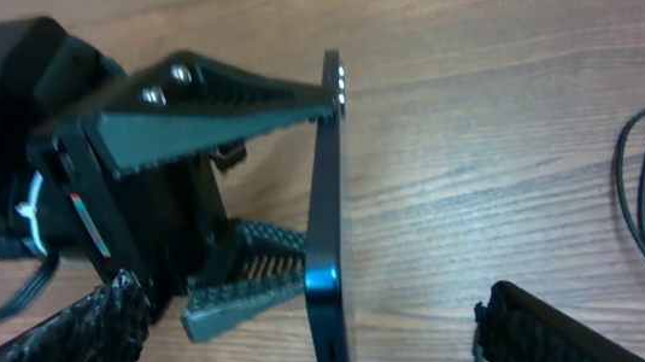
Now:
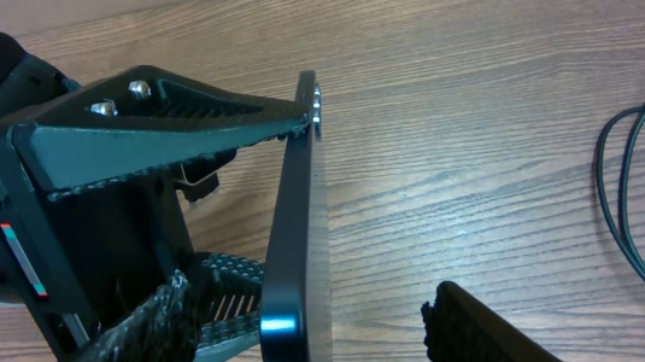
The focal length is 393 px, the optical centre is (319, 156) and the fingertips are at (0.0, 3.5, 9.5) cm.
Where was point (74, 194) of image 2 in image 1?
[134, 173]
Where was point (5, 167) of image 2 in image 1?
[75, 149]
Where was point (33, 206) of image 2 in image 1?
[99, 183]
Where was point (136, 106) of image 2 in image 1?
[180, 91]
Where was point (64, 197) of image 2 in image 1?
[126, 175]
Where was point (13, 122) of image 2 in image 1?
[81, 111]
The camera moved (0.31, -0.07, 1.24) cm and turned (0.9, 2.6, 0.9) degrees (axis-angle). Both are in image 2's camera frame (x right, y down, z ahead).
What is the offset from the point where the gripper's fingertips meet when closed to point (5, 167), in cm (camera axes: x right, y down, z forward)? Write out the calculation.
Match in image 1: (75, 149)
Lens distortion: small
Corrected for the turn = (75, 149) rotated by (-0.9, -2.6, -0.9) degrees = (50, 159)
Parallax in x = 50 - 5 = 45 px
Pixels from centre = 50 - 319 = -269 px
Depth = (focal length * move right - pixels from centre * move ahead) / parallax = (393 * 0.31 - (-269) * 1.24) / 45 = (121.83 - (-333.56)) / 45 = 455.39 / 45 = 10.1 cm
Right of the camera = (x - centre x) * depth / focal length = (5 - 319) * 10.1 / 393 = -8.1 cm
Down from the camera = (y - centre y) * depth / focal length = (167 - 156) * 10.1 / 393 = 0.3 cm
From the fingertips = (right, down, depth) - fingertips = (-8.1, 0.3, 10.1) - (0.0, 3.5, 9.5) = (-8.1, -3.2, 0.6) cm
Between the fingers? no
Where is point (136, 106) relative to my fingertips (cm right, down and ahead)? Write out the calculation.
Match in image 1: (180, 91)
Lens distortion: small
Corrected for the turn = (180, 91) rotated by (-0.9, -2.6, -0.9) degrees = (159, 99)
Parallax in x = 159 - 136 = 23 px
Pixels from centre = 159 - 319 = -160 px
Depth = (focal length * move right - pixels from centre * move ahead) / parallax = (393 * 0.31 - (-160) * 1.24) / 23 = (121.83 - (-198.4)) / 23 = 320.23 / 23 = 13.9 cm
Right of the camera = (x - centre x) * depth / focal length = (136 - 319) * 13.9 / 393 = -6.5 cm
Down from the camera = (y - centre y) * depth / focal length = (106 - 156) * 13.9 / 393 = -1.8 cm
From the fingertips = (right, down, depth) - fingertips = (-6.5, -1.8, 13.9) - (0.0, 3.5, 9.5) = (-6.5, -5.3, 4.4) cm
Between the fingers? no
